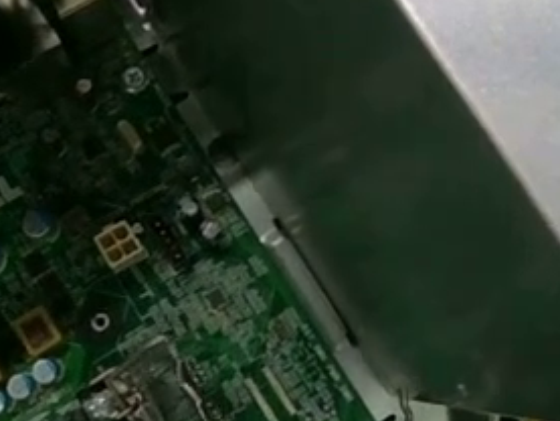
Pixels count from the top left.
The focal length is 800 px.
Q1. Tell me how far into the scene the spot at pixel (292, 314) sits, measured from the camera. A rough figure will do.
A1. I'd say 23 centimetres.

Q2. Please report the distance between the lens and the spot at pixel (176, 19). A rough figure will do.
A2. 21 centimetres from the camera.

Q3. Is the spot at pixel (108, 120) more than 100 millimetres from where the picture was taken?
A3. yes

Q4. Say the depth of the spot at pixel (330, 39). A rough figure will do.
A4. 12 centimetres, roughly.

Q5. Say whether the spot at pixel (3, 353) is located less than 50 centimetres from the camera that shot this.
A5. yes

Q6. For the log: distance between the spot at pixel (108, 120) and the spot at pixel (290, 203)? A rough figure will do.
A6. Somewhere around 6 centimetres.

